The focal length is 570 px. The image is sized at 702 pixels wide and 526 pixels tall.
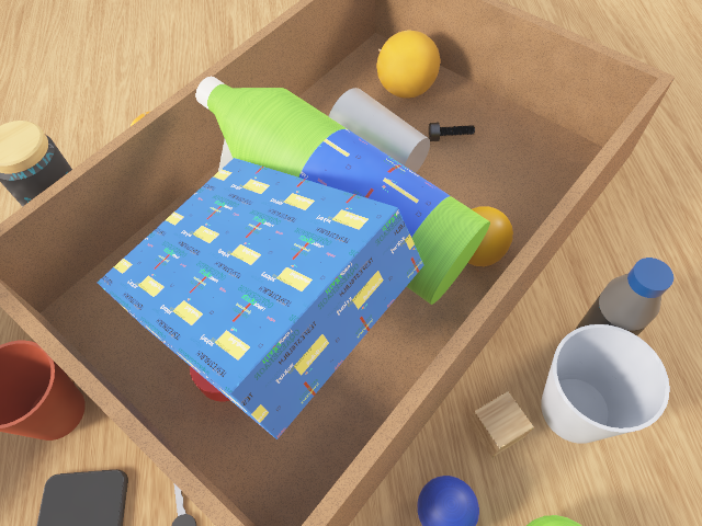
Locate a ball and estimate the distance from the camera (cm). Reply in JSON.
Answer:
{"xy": [448, 503], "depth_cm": 45.4}

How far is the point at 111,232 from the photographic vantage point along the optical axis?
0.627 metres

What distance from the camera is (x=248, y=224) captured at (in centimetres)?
45.0

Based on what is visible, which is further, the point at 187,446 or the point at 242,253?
the point at 187,446

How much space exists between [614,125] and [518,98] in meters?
0.126

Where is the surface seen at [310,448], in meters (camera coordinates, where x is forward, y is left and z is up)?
(0.527, 0.037, -0.172)

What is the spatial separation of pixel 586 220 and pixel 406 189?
0.277 metres

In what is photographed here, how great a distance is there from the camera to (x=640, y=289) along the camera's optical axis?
0.450 meters

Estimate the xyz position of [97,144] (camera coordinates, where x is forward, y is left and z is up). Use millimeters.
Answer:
(736, 328, 154)

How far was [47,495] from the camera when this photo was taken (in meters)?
0.509

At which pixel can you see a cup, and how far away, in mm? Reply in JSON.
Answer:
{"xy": [381, 128], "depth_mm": 640}

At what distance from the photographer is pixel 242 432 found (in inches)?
21.13

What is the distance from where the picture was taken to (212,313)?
393mm

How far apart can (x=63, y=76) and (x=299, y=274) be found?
24.57 inches

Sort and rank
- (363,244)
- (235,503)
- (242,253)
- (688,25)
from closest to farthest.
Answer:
(363,244) < (242,253) < (235,503) < (688,25)

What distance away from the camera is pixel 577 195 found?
518 mm

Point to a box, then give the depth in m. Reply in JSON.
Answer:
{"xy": [267, 284], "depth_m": 0.391}

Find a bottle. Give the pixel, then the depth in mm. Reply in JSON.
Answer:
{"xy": [349, 167], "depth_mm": 489}

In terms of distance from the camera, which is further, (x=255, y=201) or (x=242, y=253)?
(x=255, y=201)

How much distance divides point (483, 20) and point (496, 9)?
2.5 centimetres

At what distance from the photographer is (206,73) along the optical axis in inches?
24.41
